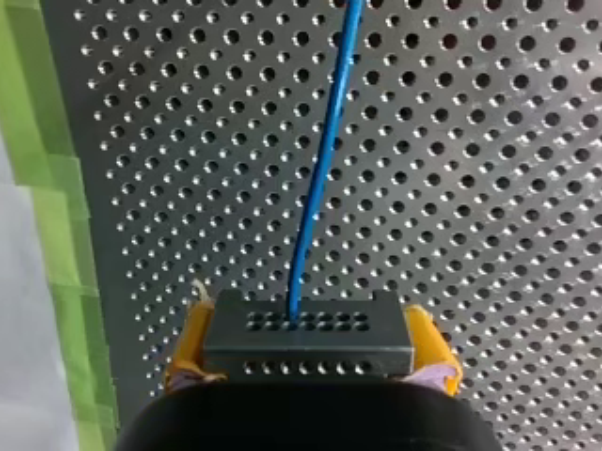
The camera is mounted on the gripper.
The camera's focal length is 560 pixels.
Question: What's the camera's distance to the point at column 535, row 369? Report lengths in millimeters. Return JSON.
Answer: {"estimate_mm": 405}

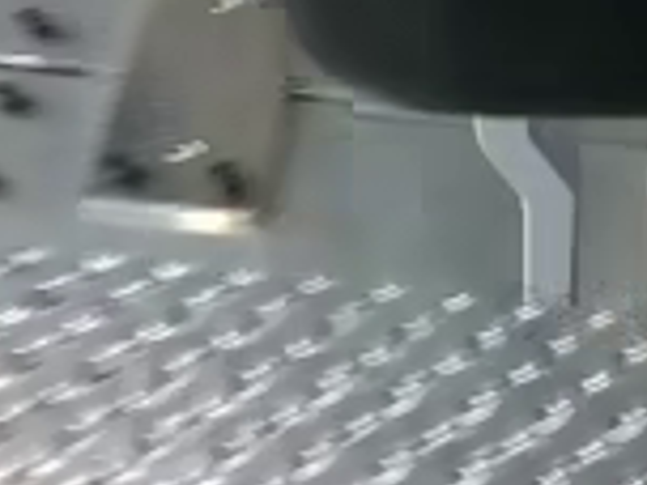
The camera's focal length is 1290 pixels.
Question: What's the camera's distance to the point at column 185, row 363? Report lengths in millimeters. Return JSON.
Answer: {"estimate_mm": 355}

